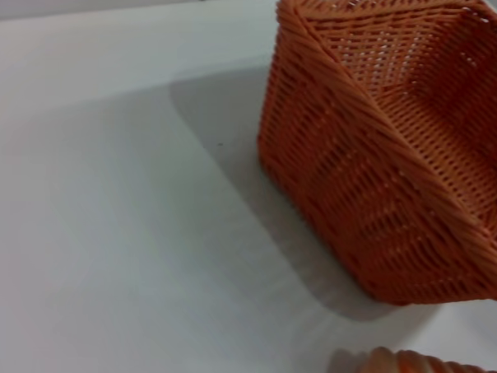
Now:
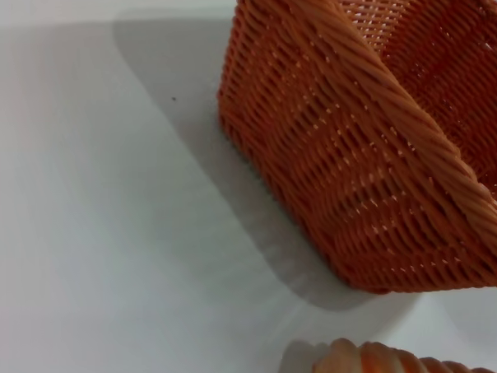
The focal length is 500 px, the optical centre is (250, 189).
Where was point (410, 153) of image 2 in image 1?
[414, 192]
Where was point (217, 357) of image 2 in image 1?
[263, 360]
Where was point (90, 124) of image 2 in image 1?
[156, 172]
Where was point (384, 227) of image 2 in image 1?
[398, 251]
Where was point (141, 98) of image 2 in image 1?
[194, 145]
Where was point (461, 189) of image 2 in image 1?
[455, 222]
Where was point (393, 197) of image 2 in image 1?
[404, 226]
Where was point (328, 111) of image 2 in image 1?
[348, 156]
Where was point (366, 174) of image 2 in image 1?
[381, 208]
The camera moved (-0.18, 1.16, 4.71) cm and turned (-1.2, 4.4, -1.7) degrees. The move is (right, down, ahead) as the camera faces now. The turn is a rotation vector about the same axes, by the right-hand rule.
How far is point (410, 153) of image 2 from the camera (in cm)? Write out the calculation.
Match in image 1: (414, 192)
Lens distortion: small
Corrected for the turn = (414, 192) rotated by (1.2, -4.4, 1.7) degrees = (372, 186)
Shift in x = 372 − 410 = -38 px
Pixels from centre = 372 − 250 = 122 px
Depth = (focal length × move right − pixels from centre × move ahead) ÷ shift = (500 × (-0.18) − 122 × 4.71) ÷ (-38) = (-90 − 574.62) ÷ (-38) = -664.62 ÷ (-38) = 17.5 cm
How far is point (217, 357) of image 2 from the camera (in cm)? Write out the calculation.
Match in image 1: (263, 360)
Lens distortion: small
Corrected for the turn = (263, 360) rotated by (1.2, -4.4, 1.7) degrees = (220, 348)
Shift in y = 348 − 357 = -9 px, too small to triangulate
Estimated depth ≈ 19.1 cm
